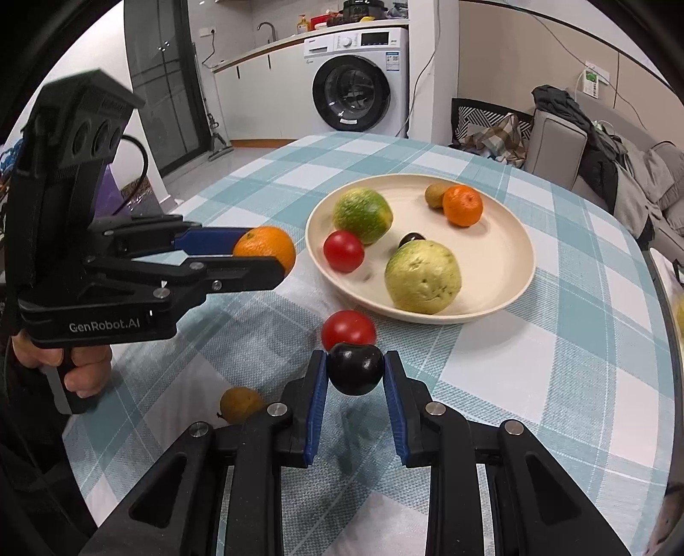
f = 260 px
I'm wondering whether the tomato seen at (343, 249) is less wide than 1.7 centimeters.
no
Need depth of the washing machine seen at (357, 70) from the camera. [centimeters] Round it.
105 centimeters
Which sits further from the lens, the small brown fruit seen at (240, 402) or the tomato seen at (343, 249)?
the tomato
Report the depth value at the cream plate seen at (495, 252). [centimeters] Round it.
21 centimeters
